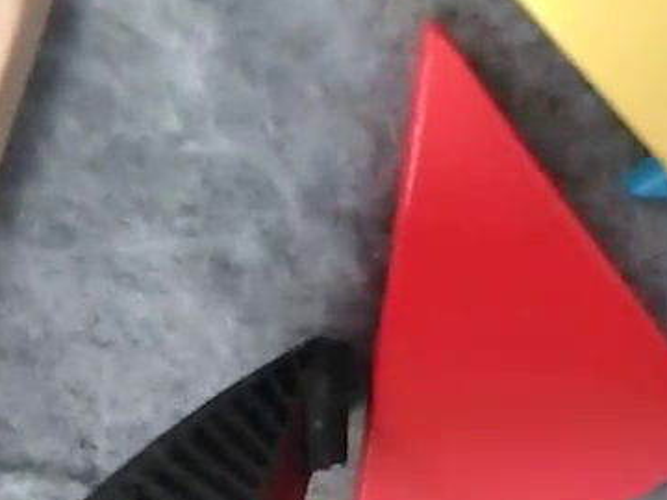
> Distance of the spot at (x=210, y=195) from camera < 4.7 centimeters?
No.
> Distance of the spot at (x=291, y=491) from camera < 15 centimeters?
Yes.
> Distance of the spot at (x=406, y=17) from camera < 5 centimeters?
No.
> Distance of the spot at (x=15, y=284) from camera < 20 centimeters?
Yes.
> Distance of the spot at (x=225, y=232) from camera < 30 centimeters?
Yes.
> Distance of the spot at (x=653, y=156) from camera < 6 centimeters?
No.
